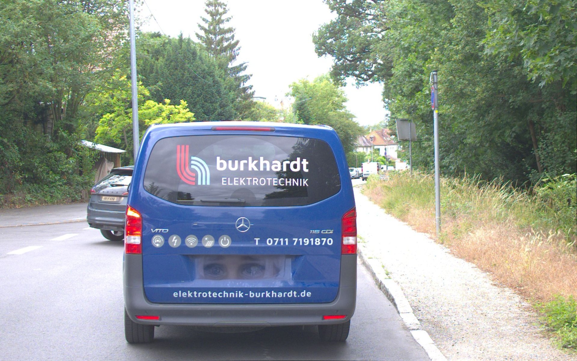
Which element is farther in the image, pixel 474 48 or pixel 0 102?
pixel 0 102

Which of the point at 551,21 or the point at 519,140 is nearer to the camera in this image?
the point at 551,21

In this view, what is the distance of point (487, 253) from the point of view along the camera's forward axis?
14.6 metres

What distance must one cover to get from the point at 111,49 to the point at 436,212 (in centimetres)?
1671

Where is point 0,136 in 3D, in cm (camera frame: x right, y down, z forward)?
(-792, -111, 2851)

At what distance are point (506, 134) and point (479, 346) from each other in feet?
57.5

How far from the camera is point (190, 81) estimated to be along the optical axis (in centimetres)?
5918

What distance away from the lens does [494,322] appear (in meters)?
9.75

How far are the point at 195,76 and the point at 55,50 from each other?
28955mm

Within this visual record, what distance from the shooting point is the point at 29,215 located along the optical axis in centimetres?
2664

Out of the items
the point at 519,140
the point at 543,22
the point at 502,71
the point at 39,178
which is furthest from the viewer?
the point at 39,178

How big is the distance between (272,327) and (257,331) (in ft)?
0.38

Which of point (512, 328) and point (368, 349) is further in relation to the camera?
point (512, 328)

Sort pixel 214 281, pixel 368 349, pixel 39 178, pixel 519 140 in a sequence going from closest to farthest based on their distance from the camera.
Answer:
pixel 214 281, pixel 368 349, pixel 519 140, pixel 39 178

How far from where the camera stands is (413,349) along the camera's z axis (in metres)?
8.62

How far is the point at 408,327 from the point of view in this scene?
9627mm

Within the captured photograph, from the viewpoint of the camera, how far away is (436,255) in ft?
49.7

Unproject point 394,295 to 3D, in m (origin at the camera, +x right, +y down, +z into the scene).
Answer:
(1.21, 1.33, 11.56)

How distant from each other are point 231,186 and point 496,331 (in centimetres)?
311

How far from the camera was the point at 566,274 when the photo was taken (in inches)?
457

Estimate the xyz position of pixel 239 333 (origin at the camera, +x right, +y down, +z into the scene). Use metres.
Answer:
(-0.36, 1.17, 7.75)

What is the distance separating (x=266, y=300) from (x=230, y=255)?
431mm

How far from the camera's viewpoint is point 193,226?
757 cm
